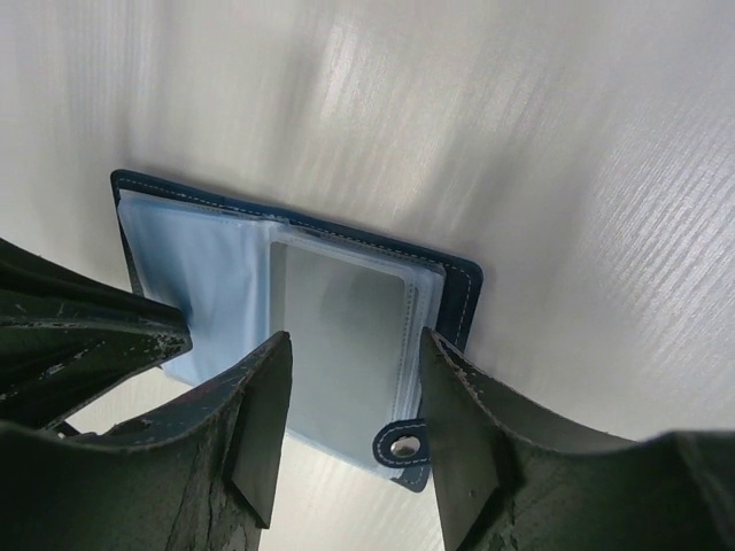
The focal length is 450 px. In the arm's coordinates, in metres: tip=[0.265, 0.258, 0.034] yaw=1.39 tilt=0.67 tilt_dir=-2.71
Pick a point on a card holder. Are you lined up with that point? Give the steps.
Card holder: at (250, 270)
Where the gripper would land if lowered vertically: (374, 321)
Gap right in the picture ~ -0.053 m
Gap up in the picture ~ 0.012 m
Picture right, in the arm's axes = (cos(yaw), sin(yaw)) = (cos(1.39), sin(1.39)) = (0.180, 0.984)
Picture up, in the arm's axes = (-sin(yaw), cos(yaw)) = (-0.984, 0.180)
Move = gap right * picture right + gap up * picture up = -0.053 * (0.180, 0.984) + 0.012 * (-0.984, 0.180) = (-0.021, -0.050) m
Target = tip + move = (0.265, 0.258) + (-0.021, -0.050) = (0.244, 0.208) m
Length of the move = sqrt((-0.021)**2 + (-0.050)**2) = 0.054 m
Lined up (within 0.02 m)? 0.054 >= 0.02, so no
